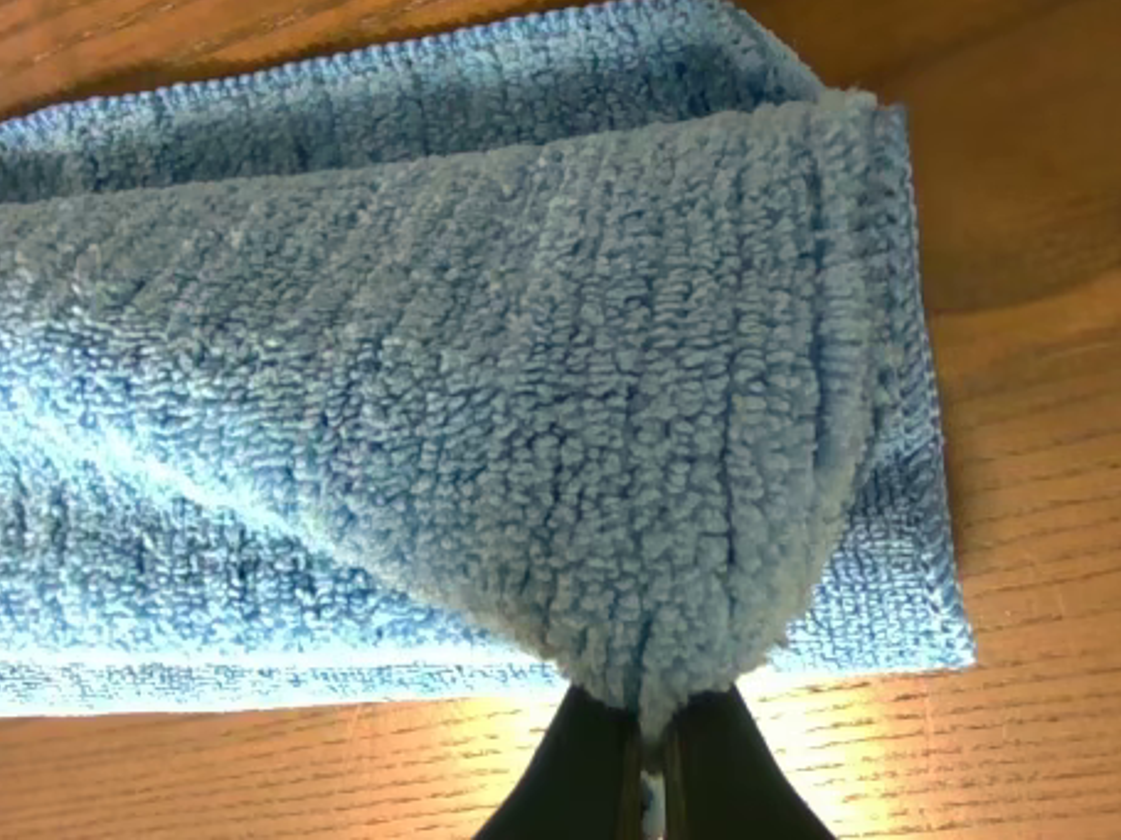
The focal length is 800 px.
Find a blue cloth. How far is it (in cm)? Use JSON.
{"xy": [397, 395], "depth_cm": 10.2}
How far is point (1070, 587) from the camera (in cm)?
12.8
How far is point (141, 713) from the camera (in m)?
0.172
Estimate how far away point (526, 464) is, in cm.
9.4
